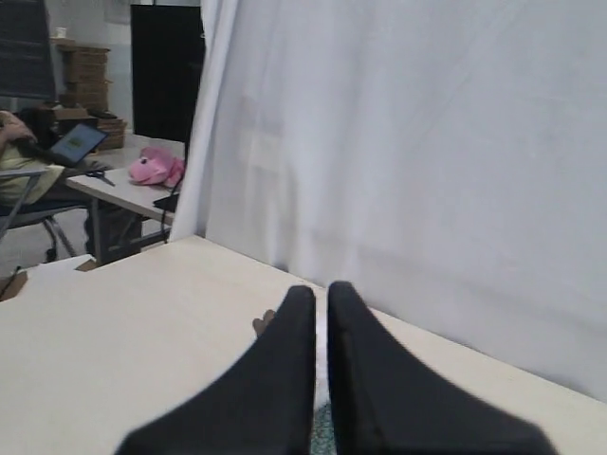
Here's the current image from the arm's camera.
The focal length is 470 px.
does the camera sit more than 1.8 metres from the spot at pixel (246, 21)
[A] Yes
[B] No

[B]

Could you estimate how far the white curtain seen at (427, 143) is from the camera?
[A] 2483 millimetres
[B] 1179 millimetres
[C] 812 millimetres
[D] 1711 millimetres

[C]

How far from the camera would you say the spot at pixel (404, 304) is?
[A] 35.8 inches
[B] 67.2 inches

[A]

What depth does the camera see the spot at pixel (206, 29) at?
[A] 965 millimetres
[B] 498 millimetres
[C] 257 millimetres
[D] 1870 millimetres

[A]

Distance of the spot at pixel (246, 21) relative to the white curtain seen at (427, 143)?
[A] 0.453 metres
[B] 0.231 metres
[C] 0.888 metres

[A]

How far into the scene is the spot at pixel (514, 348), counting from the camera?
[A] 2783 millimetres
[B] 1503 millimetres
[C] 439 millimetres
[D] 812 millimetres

[D]

